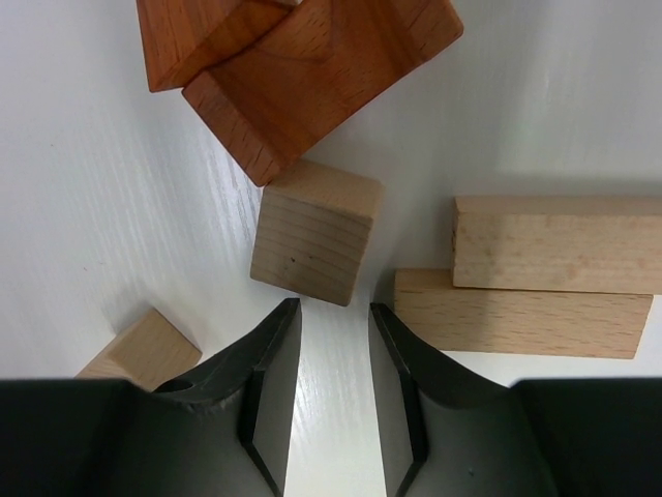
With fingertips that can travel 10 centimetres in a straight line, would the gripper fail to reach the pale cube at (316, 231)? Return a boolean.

False

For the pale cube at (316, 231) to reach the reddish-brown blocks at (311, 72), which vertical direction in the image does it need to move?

Up

